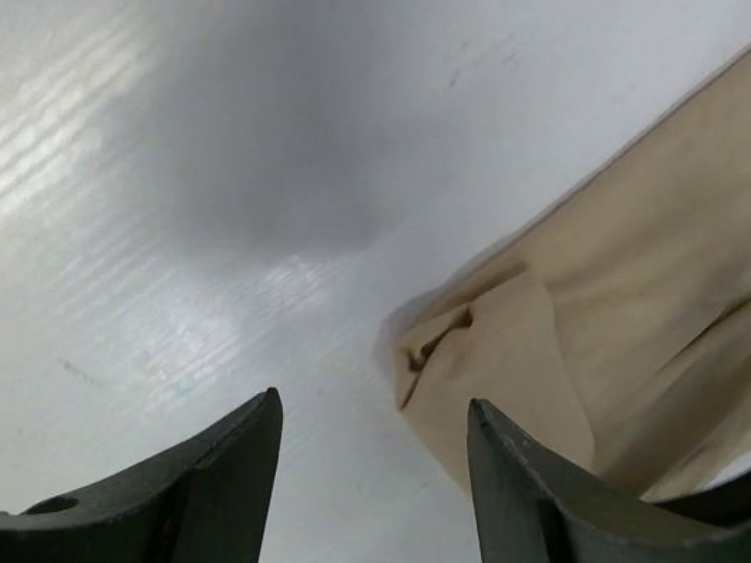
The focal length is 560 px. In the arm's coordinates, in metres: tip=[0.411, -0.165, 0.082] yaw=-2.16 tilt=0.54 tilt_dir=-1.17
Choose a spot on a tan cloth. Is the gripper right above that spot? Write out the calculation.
Tan cloth: pixel (654, 331)
Going straight down, the gripper lands at: (324, 315)
Gap right in the picture ≈ 0.156 m
Gap up in the picture ≈ -0.026 m
Picture right, in the arm's axes = (cos(yaw), sin(yaw)) = (cos(-2.16), sin(-2.16)) = (-0.556, -0.831)
Picture up, in the arm's axes = (-sin(yaw), cos(yaw)) = (0.831, -0.556)
Move = gap right · picture right + gap up · picture up = 0.156 · (-0.556, -0.831) + (-0.026) · (0.831, -0.556) = (-0.108, -0.115) m
New position = tip + move = (0.411, -0.165) + (-0.108, -0.115) = (0.303, -0.280) m
Distance to move = √((-0.108)² + (-0.115)²) = 0.158 m
Lined up (within 0.02 m)? 0.158 ≥ 0.02, so no
